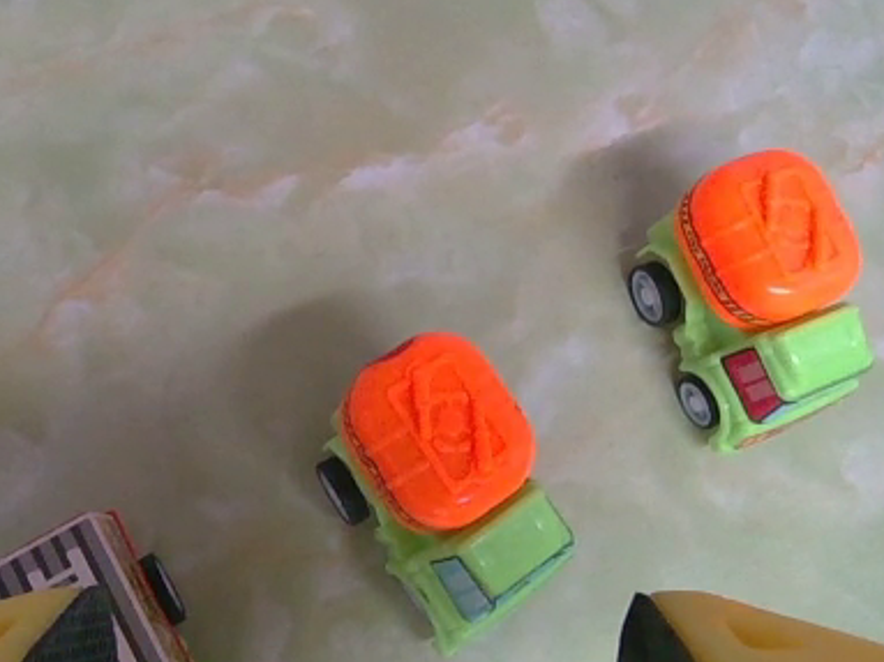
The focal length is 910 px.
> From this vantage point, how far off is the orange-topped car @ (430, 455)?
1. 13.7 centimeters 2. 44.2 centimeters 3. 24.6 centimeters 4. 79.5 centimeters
1
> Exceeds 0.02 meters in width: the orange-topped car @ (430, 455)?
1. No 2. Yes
2
